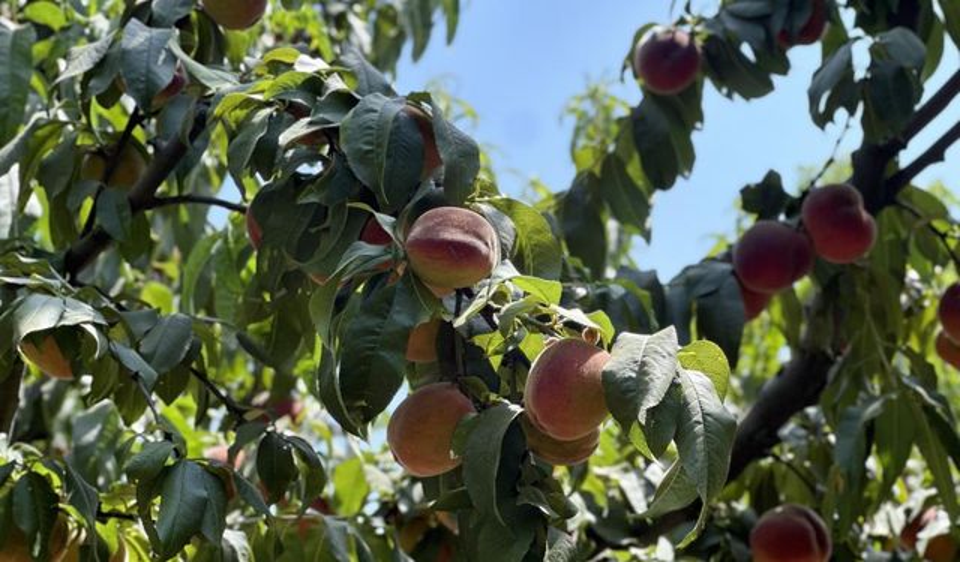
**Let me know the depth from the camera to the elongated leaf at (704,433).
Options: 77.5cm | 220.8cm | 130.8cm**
130.8cm

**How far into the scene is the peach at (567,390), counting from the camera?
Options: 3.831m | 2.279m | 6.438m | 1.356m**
1.356m

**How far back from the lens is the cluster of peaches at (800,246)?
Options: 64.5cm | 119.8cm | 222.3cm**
222.3cm

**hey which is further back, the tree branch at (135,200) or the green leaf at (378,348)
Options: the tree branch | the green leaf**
the tree branch

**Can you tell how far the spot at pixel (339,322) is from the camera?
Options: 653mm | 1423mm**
1423mm

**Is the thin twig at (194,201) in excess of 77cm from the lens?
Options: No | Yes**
Yes

